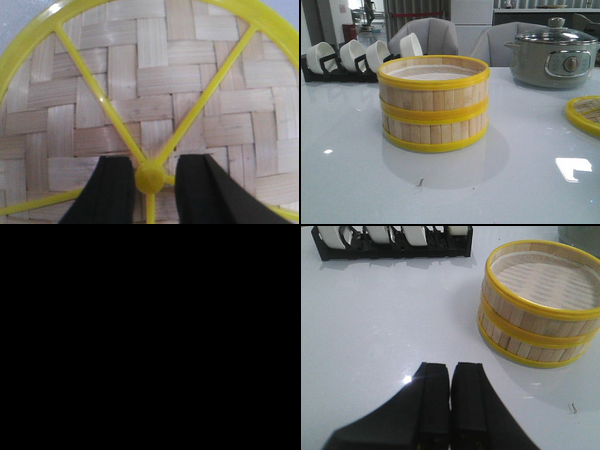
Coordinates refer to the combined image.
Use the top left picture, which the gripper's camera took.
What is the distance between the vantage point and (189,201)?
0.09 meters

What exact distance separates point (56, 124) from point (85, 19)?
61mm

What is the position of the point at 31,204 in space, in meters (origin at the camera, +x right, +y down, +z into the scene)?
(-0.064, 0.050, 0.155)

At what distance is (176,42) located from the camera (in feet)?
0.49

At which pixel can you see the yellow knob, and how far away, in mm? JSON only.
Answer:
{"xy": [151, 177], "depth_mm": 133}

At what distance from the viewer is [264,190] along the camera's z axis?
0.15 metres

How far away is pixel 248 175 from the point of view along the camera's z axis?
145mm

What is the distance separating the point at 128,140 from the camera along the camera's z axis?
0.462 ft

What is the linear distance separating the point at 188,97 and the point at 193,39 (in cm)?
3.3

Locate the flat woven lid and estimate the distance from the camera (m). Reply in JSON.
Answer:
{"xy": [158, 78], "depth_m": 0.147}

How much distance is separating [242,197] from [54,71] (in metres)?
0.12

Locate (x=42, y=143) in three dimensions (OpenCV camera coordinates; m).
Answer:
(-0.057, 0.017, 0.153)

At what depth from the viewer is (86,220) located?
0.07m

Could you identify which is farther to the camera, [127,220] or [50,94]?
[50,94]

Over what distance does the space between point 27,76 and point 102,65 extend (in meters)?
0.04

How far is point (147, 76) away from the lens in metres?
0.15

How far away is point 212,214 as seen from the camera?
8.1 centimetres

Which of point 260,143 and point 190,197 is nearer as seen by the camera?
point 190,197
